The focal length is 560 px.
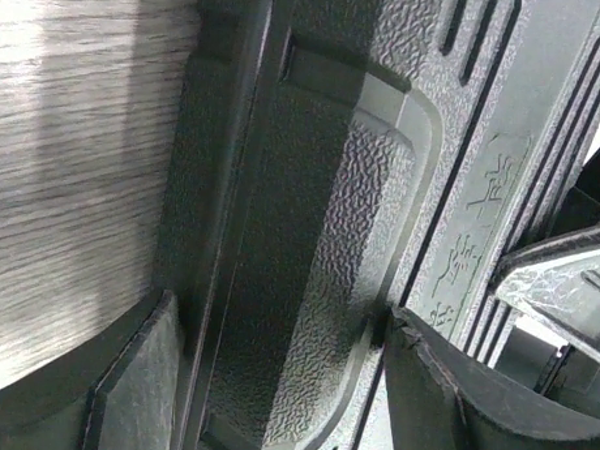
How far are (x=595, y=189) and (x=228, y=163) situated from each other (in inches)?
8.36

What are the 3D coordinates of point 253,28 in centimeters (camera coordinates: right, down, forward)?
(-0.9, -4.0, 11.5)

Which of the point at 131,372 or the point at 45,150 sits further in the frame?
the point at 45,150

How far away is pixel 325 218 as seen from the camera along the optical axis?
0.111 metres

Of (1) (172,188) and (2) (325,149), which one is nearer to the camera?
(2) (325,149)

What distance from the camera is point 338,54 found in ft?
0.349

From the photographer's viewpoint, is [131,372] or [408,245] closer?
[131,372]

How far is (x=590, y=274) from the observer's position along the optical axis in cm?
19.9

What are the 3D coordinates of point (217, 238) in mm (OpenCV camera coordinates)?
(-18, 3, 125)

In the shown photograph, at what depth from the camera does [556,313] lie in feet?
0.681

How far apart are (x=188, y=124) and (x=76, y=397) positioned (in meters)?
0.076

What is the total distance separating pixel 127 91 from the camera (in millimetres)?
137

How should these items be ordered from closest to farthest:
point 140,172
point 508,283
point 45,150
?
1. point 45,150
2. point 140,172
3. point 508,283

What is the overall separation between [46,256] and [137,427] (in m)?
0.056

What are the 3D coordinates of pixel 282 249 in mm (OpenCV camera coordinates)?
(-4, 5, 116)

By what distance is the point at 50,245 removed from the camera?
0.136 meters

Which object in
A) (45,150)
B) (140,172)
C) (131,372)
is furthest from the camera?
(140,172)

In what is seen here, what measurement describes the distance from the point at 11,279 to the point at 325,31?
9.1cm

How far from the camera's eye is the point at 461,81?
12.4 centimetres

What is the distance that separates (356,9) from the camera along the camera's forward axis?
0.103m

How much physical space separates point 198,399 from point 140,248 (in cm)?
4.9

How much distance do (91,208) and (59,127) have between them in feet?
0.077

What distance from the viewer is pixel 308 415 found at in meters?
0.133
